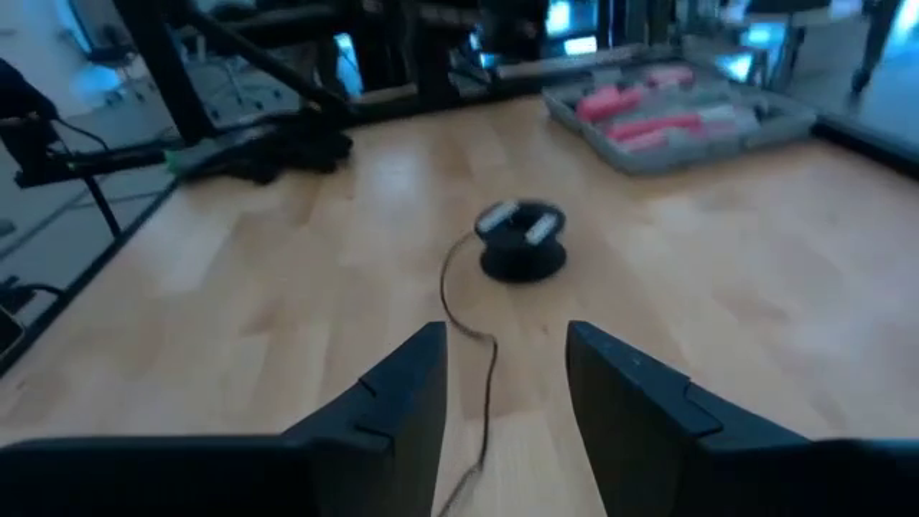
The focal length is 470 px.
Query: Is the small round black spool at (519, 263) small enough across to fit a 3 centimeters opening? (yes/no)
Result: no
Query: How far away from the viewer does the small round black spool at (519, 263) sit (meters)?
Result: 0.354 meters from the camera.
